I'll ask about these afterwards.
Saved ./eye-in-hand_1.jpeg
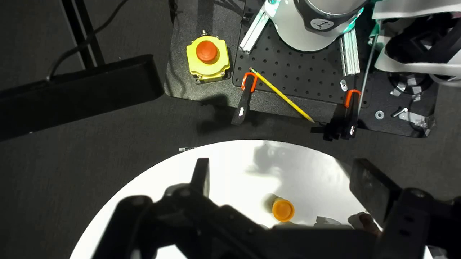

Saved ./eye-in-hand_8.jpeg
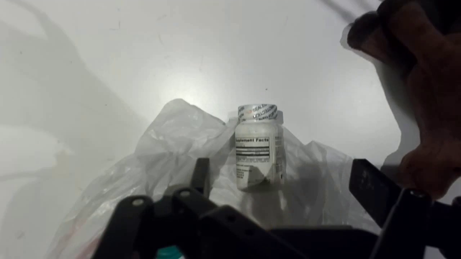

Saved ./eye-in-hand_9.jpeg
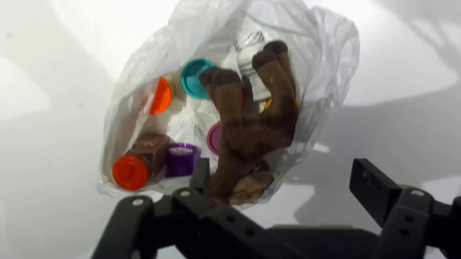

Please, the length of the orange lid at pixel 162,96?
44 mm.
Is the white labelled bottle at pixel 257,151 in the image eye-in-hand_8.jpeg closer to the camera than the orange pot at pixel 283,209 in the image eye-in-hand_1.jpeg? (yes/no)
Yes.
